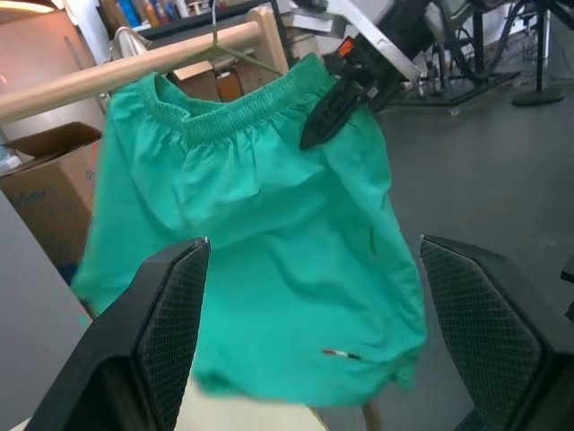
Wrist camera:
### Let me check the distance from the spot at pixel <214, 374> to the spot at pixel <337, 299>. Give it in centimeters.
14.3 cm

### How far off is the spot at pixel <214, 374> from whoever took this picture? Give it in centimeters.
34.8 cm

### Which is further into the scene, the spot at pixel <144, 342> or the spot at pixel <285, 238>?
the spot at pixel <285, 238>

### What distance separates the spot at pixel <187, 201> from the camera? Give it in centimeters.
34.7 cm

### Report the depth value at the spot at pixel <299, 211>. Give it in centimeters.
35.6 cm

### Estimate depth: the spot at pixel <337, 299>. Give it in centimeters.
36.8 cm

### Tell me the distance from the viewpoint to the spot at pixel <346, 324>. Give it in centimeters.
35.7 cm

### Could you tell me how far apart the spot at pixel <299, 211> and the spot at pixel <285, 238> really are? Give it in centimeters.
3.4 cm

